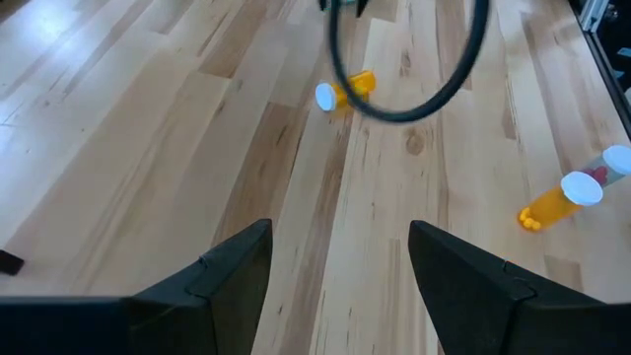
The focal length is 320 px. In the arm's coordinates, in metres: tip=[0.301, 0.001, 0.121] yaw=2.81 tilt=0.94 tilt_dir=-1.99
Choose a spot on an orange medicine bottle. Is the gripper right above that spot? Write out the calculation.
Orange medicine bottle: at (577, 193)
Where the gripper would land: (309, 315)
Error right in the image ≈ 0.192 m
Error up in the image ≈ 0.078 m
Image right, in the arm's axes = (cos(yaw), sin(yaw)) = (cos(2.81), sin(2.81)) = (-0.946, 0.326)
Image up, in the arm's axes = (-sin(yaw), cos(yaw)) = (-0.326, -0.946)
Move = error right × image right + error up × image up = 0.192 × (-0.946, 0.326) + 0.078 × (-0.326, -0.946) = (-0.207, -0.011) m
Goal = tip + move = (0.301, 0.001) + (-0.207, -0.011) = (0.094, -0.010) m
Distance to move = √((-0.207)² + (-0.011)²) = 0.207 m
Lined up (within 0.02 m)? 0.207 ≥ 0.02, so no
